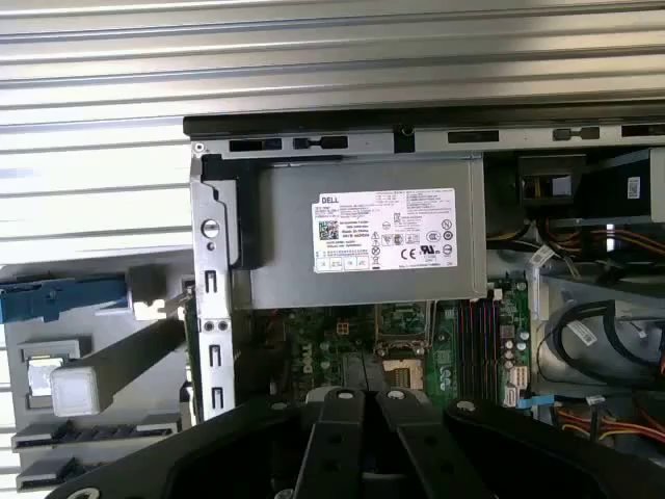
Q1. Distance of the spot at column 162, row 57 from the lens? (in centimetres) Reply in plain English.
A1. The estimated depth of the spot at column 162, row 57 from the camera is 36.9 centimetres.

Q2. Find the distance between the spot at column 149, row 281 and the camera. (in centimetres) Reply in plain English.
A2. Looking through the camera, the spot at column 149, row 281 is about 36.6 centimetres away.

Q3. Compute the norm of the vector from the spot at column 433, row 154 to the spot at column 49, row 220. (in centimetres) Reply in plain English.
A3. The actual distance between the spot at column 433, row 154 and the spot at column 49, row 220 is close to 35.4 centimetres.

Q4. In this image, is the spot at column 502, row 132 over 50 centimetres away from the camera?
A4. Nope.

